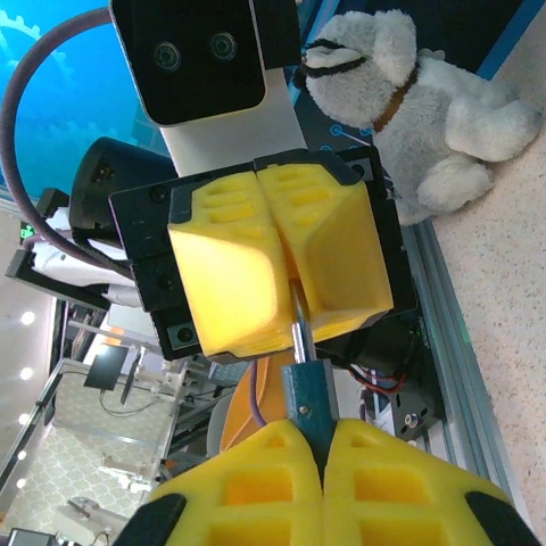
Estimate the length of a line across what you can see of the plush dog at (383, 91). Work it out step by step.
Real span ≈ 22.3 cm
Endpoints: (319, 35), (490, 185)
Span in pixels = √((490 - 319)² + (185 - 35)²) = 227 px
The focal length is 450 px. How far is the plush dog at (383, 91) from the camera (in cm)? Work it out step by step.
Distance = focal length × real span / span in pixels = 450 × 22.3 / 227 = 44.2 cm
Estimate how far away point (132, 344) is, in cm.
361.0
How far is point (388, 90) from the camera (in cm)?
42.6
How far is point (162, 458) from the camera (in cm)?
320.9
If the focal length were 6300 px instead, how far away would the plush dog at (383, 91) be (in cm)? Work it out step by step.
Distance = focal length × real span / span in pixels = 6300 × 22.3 / 227 = 618.9 cm
